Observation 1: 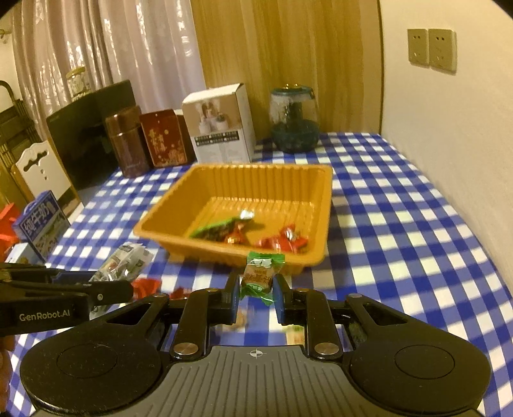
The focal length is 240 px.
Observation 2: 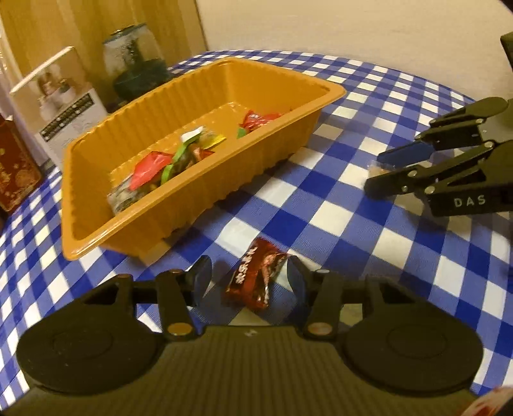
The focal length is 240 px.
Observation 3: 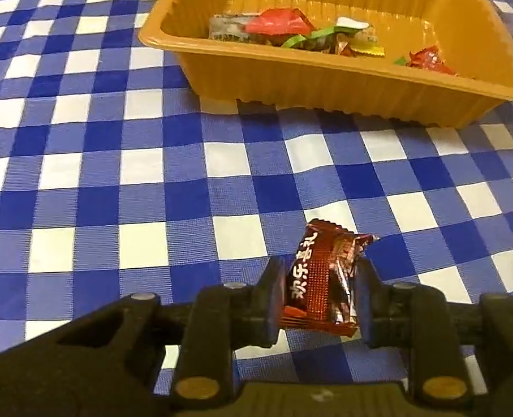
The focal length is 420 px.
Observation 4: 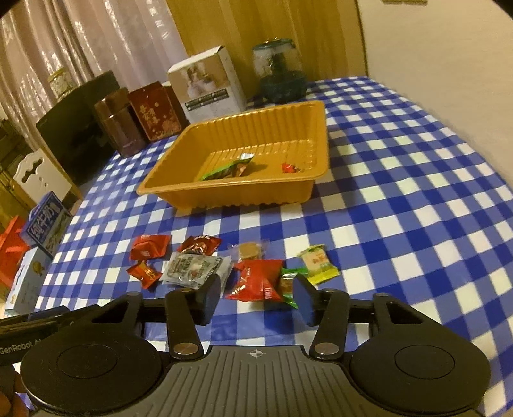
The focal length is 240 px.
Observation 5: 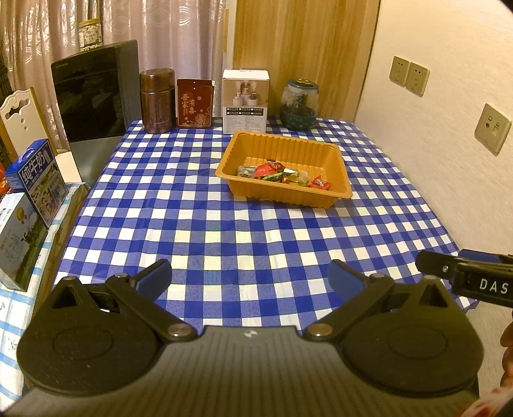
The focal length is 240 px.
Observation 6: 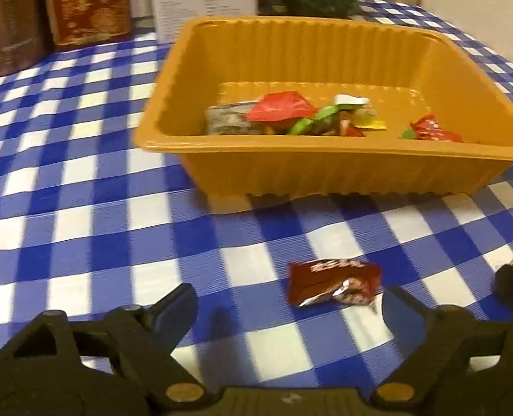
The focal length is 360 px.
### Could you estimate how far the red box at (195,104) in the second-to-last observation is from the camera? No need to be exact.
I'd say 682 mm.

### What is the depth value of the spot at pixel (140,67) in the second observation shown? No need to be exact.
The camera is 391 mm from the spot at pixel (140,67) in the second observation shown.

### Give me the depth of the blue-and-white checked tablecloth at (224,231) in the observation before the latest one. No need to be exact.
Roughly 442 mm from the viewpoint.

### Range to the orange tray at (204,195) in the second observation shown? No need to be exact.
It's 195 mm away.

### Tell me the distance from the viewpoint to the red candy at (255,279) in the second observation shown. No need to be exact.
It's roughly 151 mm from the lens.

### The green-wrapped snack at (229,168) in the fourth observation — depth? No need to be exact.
Looks like 364 mm.

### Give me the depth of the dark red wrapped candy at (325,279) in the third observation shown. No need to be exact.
Looks like 156 mm.

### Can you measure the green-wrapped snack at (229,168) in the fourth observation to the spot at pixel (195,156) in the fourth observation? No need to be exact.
Straight line: 122 mm.

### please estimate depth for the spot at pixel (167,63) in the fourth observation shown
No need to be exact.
1223 mm from the camera.

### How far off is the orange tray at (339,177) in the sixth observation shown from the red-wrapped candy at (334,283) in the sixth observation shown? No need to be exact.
approx 71 mm

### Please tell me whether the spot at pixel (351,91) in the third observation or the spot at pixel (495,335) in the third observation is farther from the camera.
The spot at pixel (351,91) in the third observation, by depth.

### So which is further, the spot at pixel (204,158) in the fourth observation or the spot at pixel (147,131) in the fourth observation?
The more distant is the spot at pixel (147,131) in the fourth observation.

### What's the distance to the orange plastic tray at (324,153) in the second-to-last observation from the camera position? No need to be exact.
600 mm.

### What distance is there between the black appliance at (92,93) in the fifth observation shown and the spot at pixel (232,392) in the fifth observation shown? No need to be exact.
Straight line: 1040 mm.

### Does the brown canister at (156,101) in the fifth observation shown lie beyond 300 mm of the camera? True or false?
true

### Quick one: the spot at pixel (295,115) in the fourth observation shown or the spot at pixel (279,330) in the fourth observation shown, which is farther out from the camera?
That would be the spot at pixel (295,115) in the fourth observation shown.

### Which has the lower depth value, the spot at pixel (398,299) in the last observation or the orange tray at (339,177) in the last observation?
The spot at pixel (398,299) in the last observation, I think.

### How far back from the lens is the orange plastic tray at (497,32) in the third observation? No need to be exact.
Depth: 280 mm.

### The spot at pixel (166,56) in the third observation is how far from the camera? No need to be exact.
Maybe 325 mm.

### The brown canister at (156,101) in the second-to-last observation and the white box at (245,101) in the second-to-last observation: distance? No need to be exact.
roughly 269 mm

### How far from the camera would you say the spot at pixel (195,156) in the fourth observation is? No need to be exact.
447 mm, roughly.

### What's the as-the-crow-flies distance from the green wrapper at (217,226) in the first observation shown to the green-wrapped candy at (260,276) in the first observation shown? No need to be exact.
roughly 230 mm

